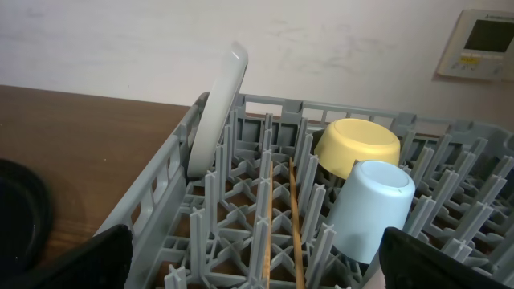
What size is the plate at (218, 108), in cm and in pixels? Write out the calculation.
Real size ≈ 15.3 cm
Edge pixels: (193, 177), (240, 46)
Size in the image = √((240 - 193)² + (177 - 46)²) = 139 px
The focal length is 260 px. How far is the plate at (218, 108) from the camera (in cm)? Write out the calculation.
Depth = focal length × real size / size in the image = 260 × 15.3 / 139 = 28.6 cm
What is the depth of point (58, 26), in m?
0.562
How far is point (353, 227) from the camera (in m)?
0.250
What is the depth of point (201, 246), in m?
0.228
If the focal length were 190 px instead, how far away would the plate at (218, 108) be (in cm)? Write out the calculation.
Depth = focal length × real size / size in the image = 190 × 15.3 / 139 = 20.9 cm
